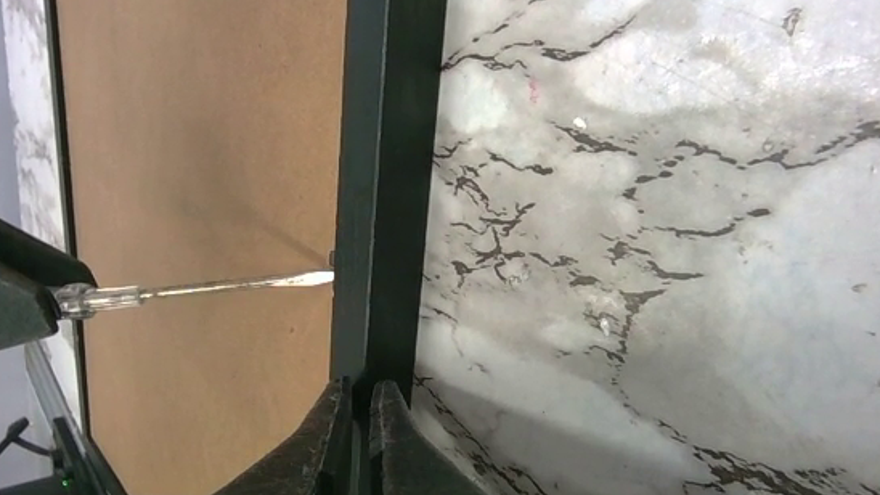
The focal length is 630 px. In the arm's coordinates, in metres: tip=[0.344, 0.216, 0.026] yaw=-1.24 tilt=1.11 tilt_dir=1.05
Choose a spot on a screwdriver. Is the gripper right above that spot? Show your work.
Screwdriver: at (77, 299)
Where the gripper would land: (367, 394)
Offset right in the picture ≈ -0.059 m
Offset up in the picture ≈ 0.022 m
Picture right, in the arm's axes = (cos(yaw), sin(yaw)) = (cos(-1.24), sin(-1.24)) = (0.325, -0.946)
Picture up, in the arm's axes = (-sin(yaw), cos(yaw)) = (0.946, 0.325)
Move = offset right × picture right + offset up × picture up = -0.059 × (0.325, -0.946) + 0.022 × (0.946, 0.325) = (0.002, 0.063) m
New position = tip + move = (0.344, 0.216) + (0.002, 0.063) = (0.346, 0.279) m
Distance to move = √(0.002² + 0.063²) = 0.063 m
Lined up (within 0.02 m)? 0.063 ≥ 0.02, so no
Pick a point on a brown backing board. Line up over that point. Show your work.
Brown backing board: at (203, 26)
Where the gripper would land: (367, 394)
Offset right in the picture ≈ -0.091 m
Offset up in the picture ≈ 0.106 m
Picture right, in the arm's axes = (cos(yaw), sin(yaw)) = (cos(-1.24), sin(-1.24)) = (0.325, -0.946)
Picture up, in the arm's axes = (-sin(yaw), cos(yaw)) = (0.946, 0.325)
Move = offset right × picture right + offset up × picture up = -0.091 × (0.325, -0.946) + 0.106 × (0.946, 0.325) = (0.071, 0.121) m
New position = tip + move = (0.344, 0.216) + (0.071, 0.121) = (0.415, 0.337) m
Distance to move = √(0.071² + 0.121²) = 0.140 m
Lined up already (within 0.02 m)? 0.140 ≥ 0.02, so no
